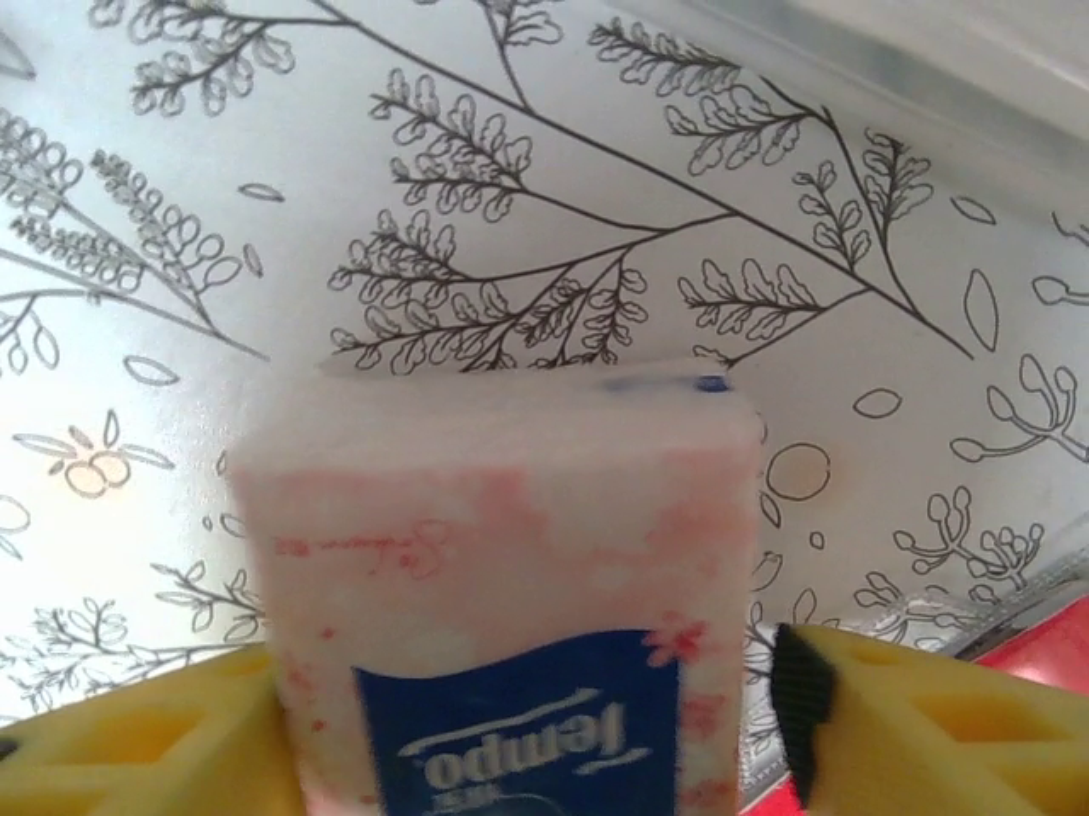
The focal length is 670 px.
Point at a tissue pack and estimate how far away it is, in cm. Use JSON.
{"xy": [504, 556], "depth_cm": 6.1}
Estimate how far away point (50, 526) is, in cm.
9.0
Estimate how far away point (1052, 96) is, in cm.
7.6
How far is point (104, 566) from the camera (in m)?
0.09
